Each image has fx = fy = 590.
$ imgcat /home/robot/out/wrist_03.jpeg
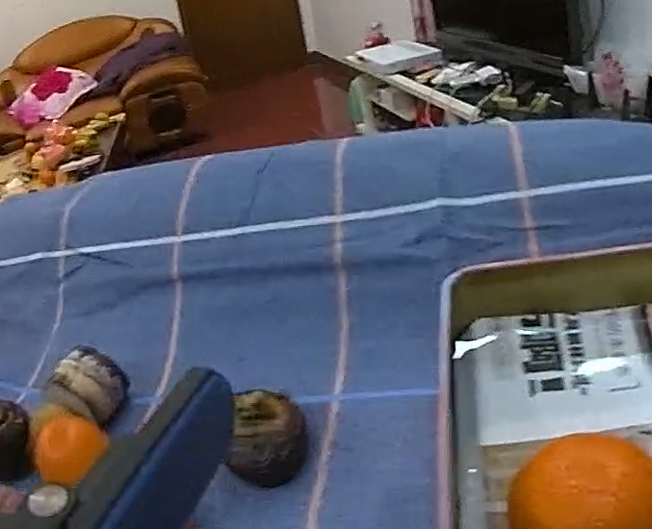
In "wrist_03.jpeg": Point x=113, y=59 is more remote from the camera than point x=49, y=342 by 2.985 metres.
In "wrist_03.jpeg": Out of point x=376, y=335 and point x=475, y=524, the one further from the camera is point x=376, y=335.
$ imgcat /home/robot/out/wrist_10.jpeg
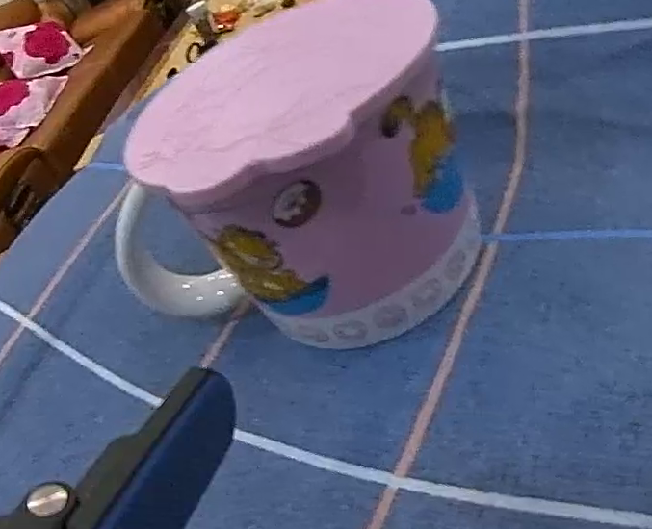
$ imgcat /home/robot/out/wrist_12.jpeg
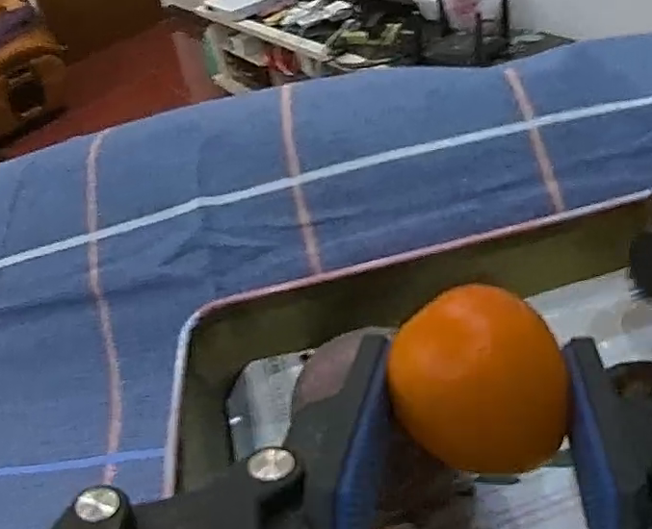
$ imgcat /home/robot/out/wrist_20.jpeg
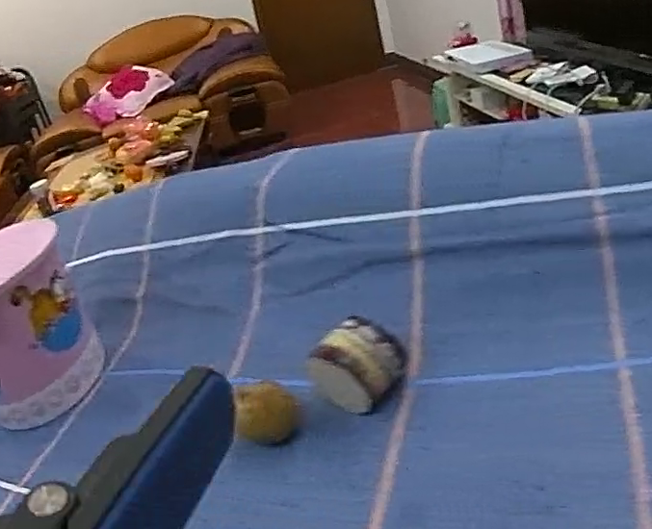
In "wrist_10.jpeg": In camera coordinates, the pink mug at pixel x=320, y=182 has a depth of 0.142 metres.
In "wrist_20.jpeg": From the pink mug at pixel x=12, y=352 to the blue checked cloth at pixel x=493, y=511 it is 0.239 metres.
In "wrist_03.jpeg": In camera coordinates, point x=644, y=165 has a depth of 0.242 metres.
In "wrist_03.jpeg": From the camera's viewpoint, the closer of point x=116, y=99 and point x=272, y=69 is point x=116, y=99.
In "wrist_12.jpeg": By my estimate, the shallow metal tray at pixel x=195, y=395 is 0.160 metres from the camera.
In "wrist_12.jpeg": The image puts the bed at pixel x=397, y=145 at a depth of 0.213 metres.
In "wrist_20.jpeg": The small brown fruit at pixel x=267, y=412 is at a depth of 0.233 metres.
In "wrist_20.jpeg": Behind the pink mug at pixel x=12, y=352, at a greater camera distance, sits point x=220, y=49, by 3.096 metres.
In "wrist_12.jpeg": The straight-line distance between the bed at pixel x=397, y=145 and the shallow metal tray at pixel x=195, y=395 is 0.115 metres.
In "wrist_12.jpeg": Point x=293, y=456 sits 0.084 metres from the camera.
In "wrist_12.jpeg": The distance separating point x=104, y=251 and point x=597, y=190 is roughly 0.192 metres.
